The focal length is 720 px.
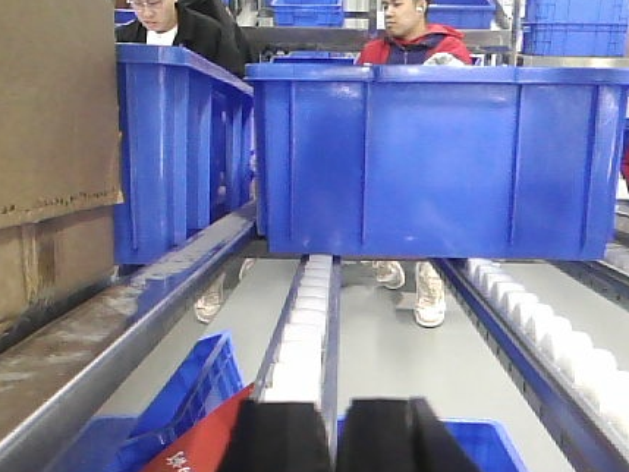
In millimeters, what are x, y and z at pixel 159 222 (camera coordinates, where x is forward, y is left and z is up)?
(575, 123, 11)

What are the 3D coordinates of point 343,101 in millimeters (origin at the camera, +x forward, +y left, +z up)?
(642, -26, 119)

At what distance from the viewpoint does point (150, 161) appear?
562 millimetres

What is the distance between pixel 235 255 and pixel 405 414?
561 millimetres

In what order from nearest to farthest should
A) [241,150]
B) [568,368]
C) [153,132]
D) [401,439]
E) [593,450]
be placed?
[401,439] < [593,450] < [568,368] < [153,132] < [241,150]

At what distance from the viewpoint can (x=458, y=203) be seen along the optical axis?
0.654 m

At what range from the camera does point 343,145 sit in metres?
0.652

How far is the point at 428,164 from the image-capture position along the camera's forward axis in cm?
64.8

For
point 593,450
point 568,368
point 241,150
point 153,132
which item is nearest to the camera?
point 593,450

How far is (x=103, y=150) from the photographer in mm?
493

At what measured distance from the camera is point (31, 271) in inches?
15.05

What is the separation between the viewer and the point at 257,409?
0.111 meters

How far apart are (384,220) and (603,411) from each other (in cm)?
36.9

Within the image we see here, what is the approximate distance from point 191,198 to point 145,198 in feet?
0.360

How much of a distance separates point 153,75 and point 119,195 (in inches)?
3.75

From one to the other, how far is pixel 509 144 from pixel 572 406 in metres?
0.356

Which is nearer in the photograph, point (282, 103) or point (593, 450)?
point (593, 450)

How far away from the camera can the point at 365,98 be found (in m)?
0.640

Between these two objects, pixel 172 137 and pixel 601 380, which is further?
pixel 172 137

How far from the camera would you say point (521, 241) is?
2.173ft

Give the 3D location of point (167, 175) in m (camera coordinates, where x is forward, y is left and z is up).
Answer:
(0.581, 0.117, 0.049)

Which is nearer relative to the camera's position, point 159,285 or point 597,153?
point 159,285

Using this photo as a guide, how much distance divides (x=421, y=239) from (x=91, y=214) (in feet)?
1.010
